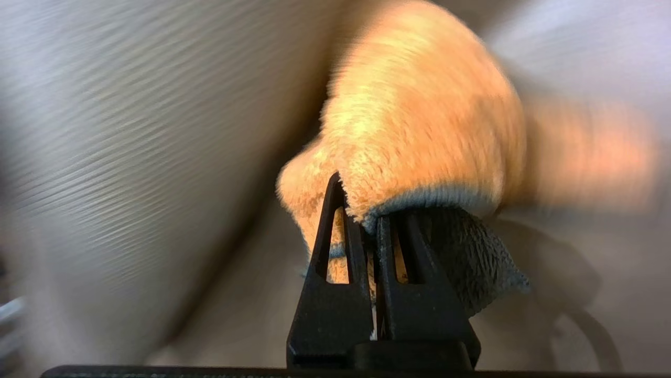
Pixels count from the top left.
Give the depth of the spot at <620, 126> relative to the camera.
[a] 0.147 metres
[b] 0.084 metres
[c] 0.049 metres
[a]
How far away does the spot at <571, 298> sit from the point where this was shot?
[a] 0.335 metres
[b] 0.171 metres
[b]
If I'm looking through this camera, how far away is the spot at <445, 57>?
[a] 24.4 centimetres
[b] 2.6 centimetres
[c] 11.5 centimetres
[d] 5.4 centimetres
[c]
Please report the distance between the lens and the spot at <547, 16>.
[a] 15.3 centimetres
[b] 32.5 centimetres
[a]
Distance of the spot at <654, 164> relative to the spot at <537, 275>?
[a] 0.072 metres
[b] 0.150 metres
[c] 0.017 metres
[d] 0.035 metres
[a]
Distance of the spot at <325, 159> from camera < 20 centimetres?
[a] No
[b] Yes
[b]
